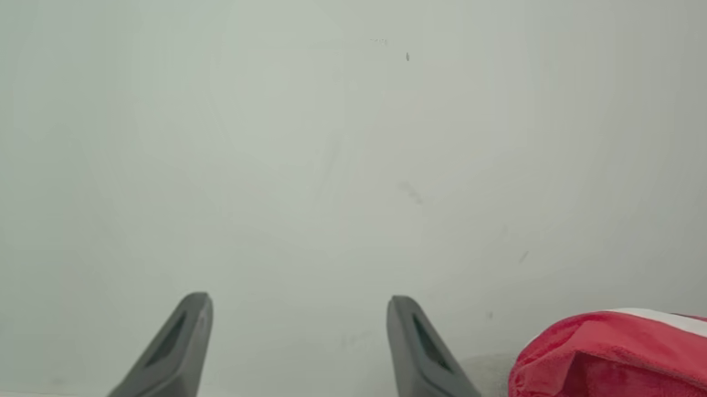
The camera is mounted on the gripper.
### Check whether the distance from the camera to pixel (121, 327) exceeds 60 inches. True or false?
false

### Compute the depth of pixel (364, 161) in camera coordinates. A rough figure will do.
23 inches

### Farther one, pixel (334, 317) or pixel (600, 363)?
pixel (334, 317)

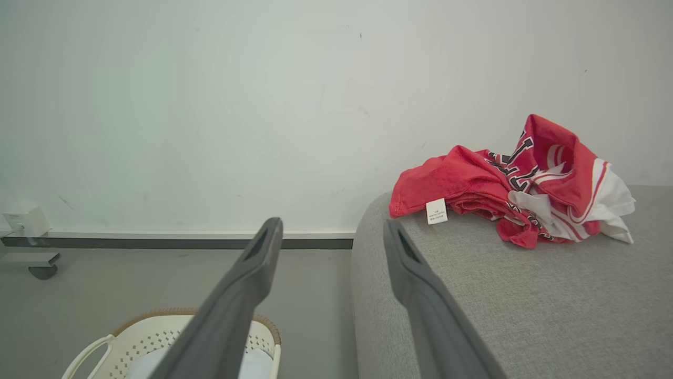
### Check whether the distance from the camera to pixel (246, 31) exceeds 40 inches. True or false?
false

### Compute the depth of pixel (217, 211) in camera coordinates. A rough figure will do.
31 inches

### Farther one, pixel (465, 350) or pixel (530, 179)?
pixel (530, 179)

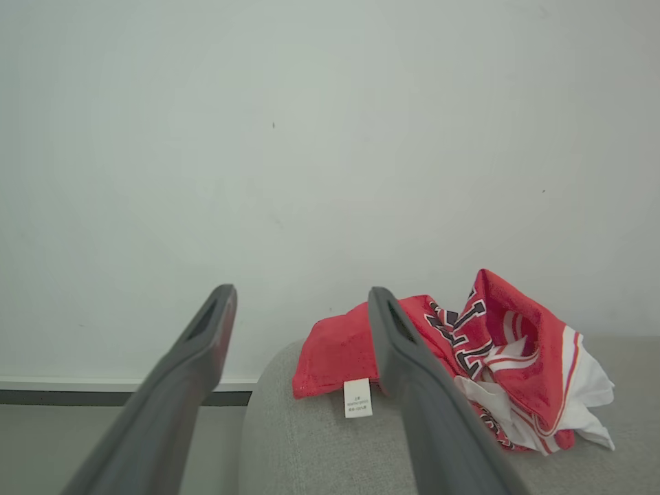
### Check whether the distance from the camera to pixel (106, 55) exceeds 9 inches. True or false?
true

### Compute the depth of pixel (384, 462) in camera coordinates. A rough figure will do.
10 inches

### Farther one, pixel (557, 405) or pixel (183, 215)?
pixel (183, 215)

